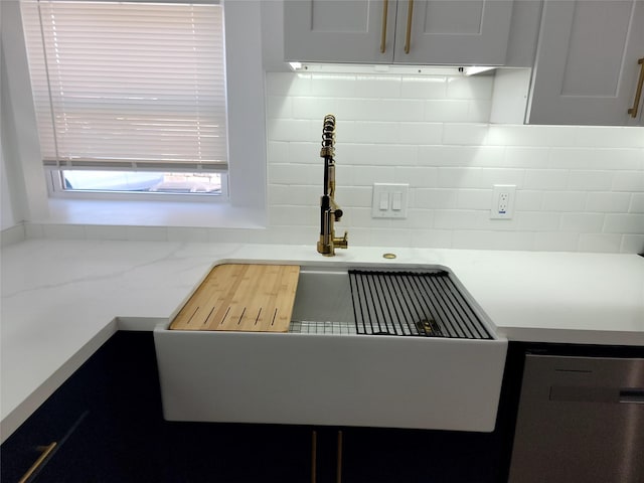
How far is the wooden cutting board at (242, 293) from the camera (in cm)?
125.8
